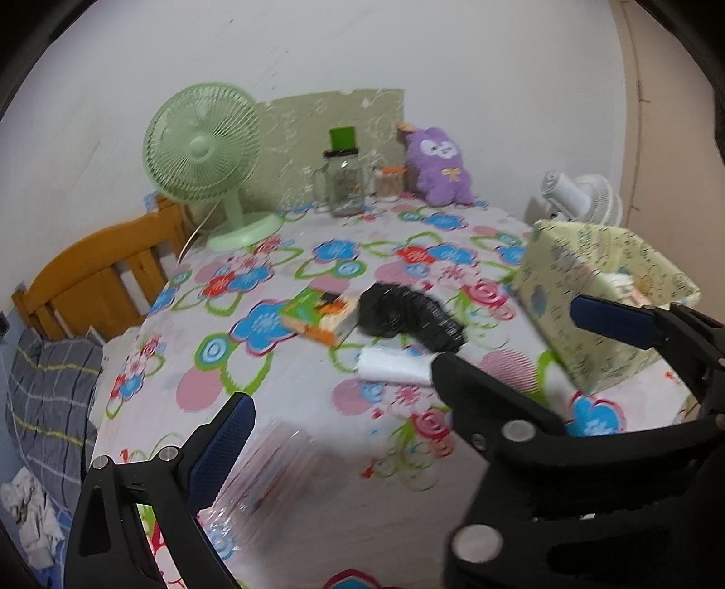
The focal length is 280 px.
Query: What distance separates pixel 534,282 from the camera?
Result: 250 millimeters
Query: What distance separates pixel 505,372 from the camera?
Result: 224 millimeters
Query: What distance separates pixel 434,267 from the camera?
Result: 366 millimeters
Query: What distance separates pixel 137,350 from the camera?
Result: 280 millimeters
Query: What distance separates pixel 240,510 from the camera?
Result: 147 millimeters
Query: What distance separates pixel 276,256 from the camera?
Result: 438 millimeters
